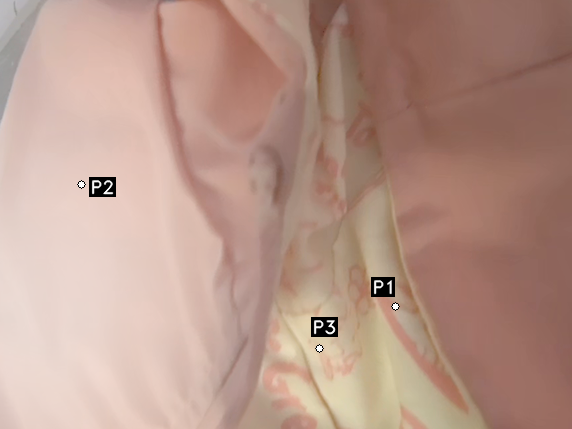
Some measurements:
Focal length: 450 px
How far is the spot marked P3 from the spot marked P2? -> It comes to 9.3 cm.
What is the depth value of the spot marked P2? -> I'd estimate 14.9 cm.
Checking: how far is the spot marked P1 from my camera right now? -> The spot marked P1 sits about 13.5 cm away.
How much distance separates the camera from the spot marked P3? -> About 14.2 cm from the camera.
